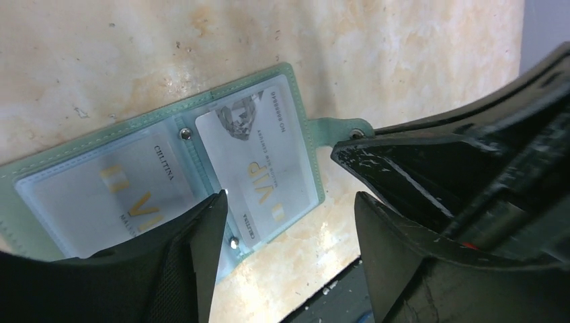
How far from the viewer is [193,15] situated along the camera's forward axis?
0.476 feet

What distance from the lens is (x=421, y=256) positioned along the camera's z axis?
73 millimetres

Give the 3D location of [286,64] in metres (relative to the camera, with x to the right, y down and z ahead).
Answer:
(-0.002, -0.062, 0.185)

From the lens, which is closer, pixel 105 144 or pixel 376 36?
pixel 105 144

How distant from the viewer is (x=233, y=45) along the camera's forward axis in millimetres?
161

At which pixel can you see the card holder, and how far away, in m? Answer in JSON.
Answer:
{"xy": [40, 171], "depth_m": 0.118}

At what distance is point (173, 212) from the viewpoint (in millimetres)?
154

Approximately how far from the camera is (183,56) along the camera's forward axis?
0.146 meters

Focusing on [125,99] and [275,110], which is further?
[275,110]

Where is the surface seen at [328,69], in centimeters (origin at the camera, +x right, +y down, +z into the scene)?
(2.8, -6.6, 20.8)

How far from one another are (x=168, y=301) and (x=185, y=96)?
102 mm

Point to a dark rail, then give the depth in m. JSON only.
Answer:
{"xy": [336, 296], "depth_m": 0.252}

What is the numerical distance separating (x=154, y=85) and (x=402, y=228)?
0.413 feet

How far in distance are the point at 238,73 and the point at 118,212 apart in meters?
0.096

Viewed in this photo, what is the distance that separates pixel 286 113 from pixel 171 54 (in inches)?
2.99

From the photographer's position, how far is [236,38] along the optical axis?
162mm

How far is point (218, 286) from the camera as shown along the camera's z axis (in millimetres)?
179

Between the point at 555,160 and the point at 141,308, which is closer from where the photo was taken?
the point at 141,308

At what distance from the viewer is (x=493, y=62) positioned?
394 millimetres
